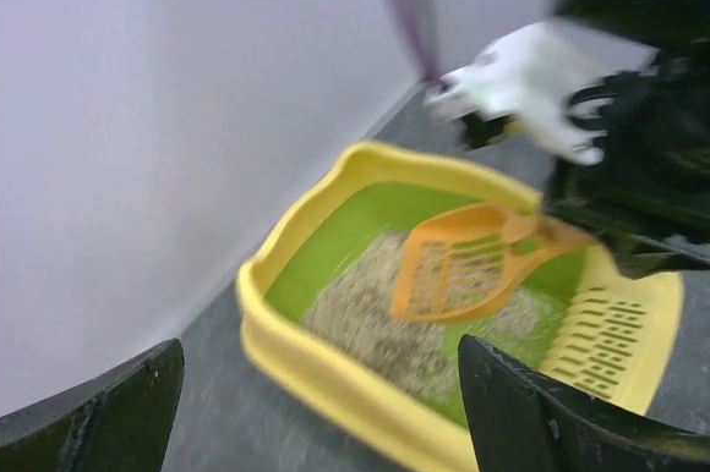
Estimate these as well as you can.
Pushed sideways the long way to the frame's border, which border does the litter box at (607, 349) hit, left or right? left
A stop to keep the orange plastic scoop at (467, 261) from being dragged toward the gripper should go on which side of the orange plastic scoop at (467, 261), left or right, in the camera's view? left
